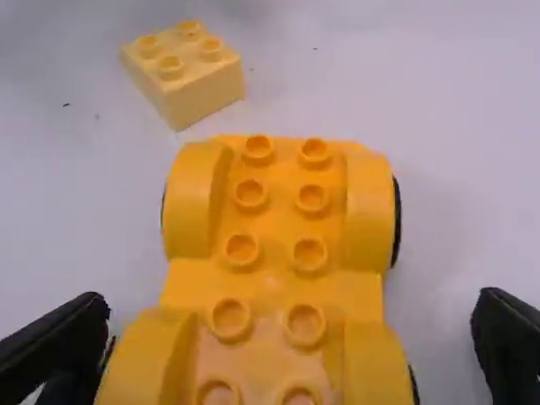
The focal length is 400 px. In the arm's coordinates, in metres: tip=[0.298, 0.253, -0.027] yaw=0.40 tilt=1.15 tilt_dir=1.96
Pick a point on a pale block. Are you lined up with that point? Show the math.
Pale block: pixel (187, 68)
Spot straight below the gripper: (293, 312)
Offset right in the picture ≈ -0.037 m
Offset up in the picture ≈ 0.084 m
Picture right, in the arm's axes = (cos(yaw), sin(yaw)) = (cos(0.40), sin(0.40)) = (0.921, 0.389)
Picture up, in the arm's axes = (-sin(yaw), cos(yaw)) = (-0.389, 0.921)
Move = offset right * picture right + offset up * picture up = -0.037 * (0.921, 0.389) + 0.084 * (-0.389, 0.921) = (-0.067, 0.063) m
Goal = tip + move = (0.298, 0.253) + (-0.067, 0.063) = (0.231, 0.316) m
Length of the move = sqrt((-0.067)^2 + 0.063^2) = 0.092 m
Lined up (within 0.02 m)? 0.092 >= 0.02, so no
